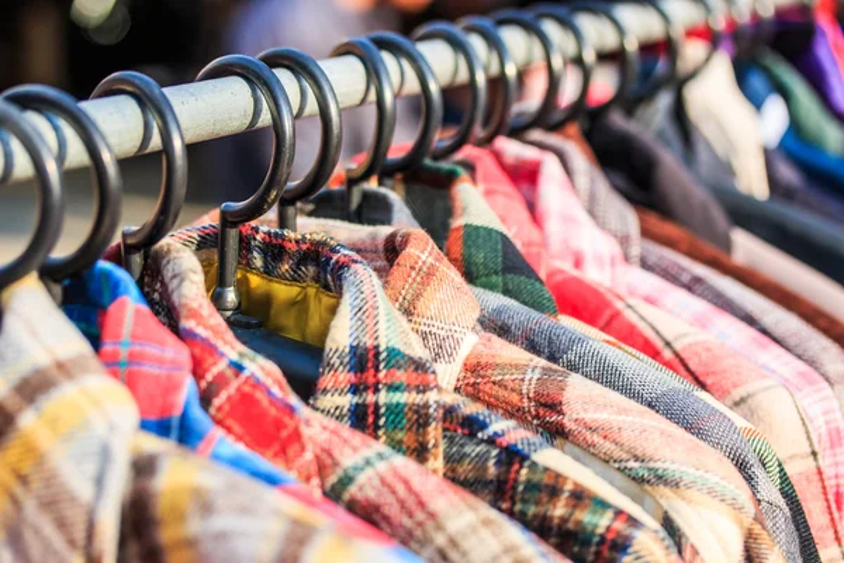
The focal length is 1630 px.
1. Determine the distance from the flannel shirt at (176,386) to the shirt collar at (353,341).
77 millimeters
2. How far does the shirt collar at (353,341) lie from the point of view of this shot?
641 millimeters
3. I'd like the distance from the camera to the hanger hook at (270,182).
686 millimeters
